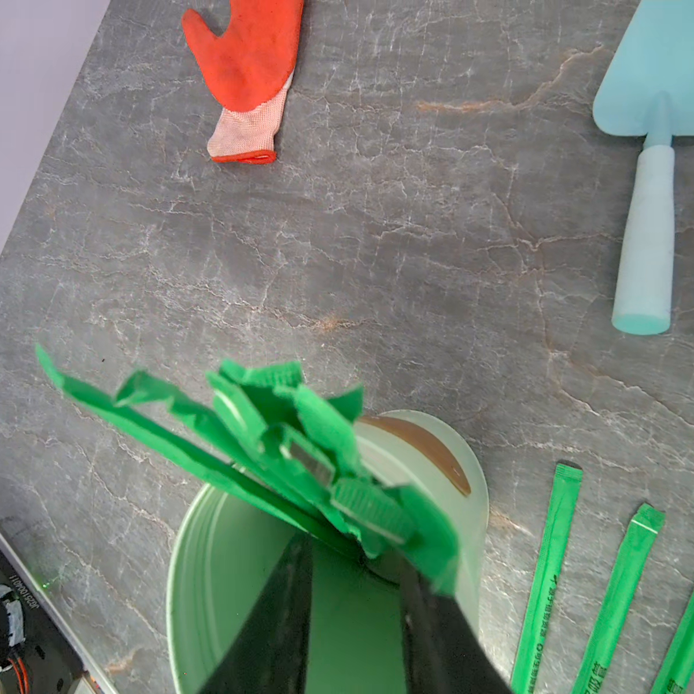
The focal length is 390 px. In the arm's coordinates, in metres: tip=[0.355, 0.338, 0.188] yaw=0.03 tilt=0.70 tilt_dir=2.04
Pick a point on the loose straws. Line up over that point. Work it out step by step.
Loose straws: at (547, 571)
Going straight down, the gripper lands at: (443, 461)
Error right in the image ~ 0.058 m
Error up in the image ~ -0.055 m
Image right, in the arm's axes = (cos(yaw), sin(yaw)) = (cos(0.03), sin(0.03)) = (1.000, 0.030)
Image up, in the arm's axes = (-sin(yaw), cos(yaw)) = (-0.030, 1.000)
Move = error right * image right + error up * image up = 0.058 * (1.000, 0.030) + (-0.055) * (-0.030, 1.000) = (0.060, -0.053) m
Target = tip + move = (0.355, 0.338) + (0.060, -0.053) = (0.415, 0.285) m
Length of the move = sqrt(0.060**2 + (-0.053)**2) = 0.080 m
Lined up already (within 0.02 m)? 0.080 >= 0.02, so no
